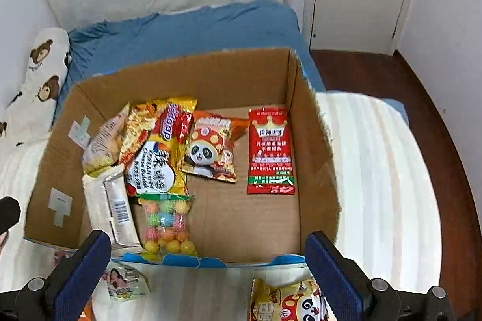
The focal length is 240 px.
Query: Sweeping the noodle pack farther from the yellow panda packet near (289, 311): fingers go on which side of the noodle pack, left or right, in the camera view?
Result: right
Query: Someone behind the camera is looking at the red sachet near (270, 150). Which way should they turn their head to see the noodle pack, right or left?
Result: left
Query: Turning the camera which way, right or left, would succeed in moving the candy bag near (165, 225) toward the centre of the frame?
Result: left
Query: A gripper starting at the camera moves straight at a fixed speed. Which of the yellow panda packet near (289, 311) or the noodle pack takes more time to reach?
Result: the noodle pack
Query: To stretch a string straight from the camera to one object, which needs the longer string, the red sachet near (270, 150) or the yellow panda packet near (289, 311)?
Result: the red sachet
